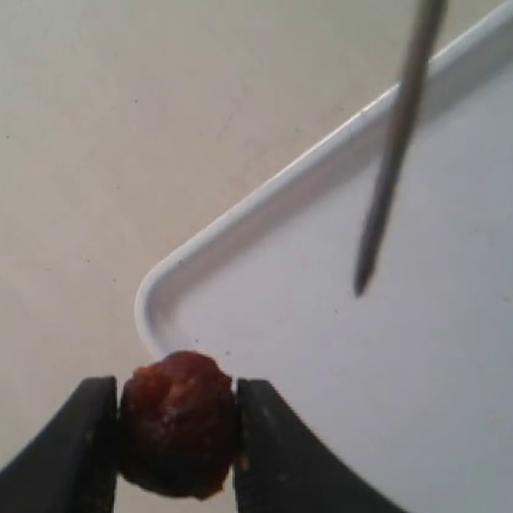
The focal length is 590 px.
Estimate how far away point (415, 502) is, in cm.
26.8
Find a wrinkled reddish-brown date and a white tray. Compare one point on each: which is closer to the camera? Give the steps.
Wrinkled reddish-brown date: pixel (180, 426), depth ≈ 10.9 cm
White tray: pixel (427, 380), depth ≈ 25.6 cm
Depths: 10.9 < 25.6
Closer: wrinkled reddish-brown date
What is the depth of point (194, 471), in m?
0.11
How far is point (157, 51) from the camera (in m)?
0.28
